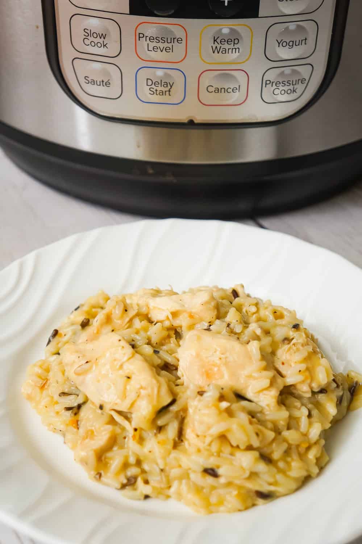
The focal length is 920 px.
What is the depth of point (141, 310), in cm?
41.5
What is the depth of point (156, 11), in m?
0.440
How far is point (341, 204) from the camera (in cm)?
56.3
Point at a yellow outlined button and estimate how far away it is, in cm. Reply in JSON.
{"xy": [225, 44], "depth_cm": 44.7}
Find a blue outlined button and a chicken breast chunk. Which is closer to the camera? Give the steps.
Blue outlined button: pixel (160, 85), depth ≈ 46.0 cm
Chicken breast chunk: pixel (117, 377), depth ≈ 37.7 cm
Depths: 37.7 < 46.0
Closer to the camera: chicken breast chunk
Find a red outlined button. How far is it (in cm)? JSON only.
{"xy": [161, 42], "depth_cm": 44.8}
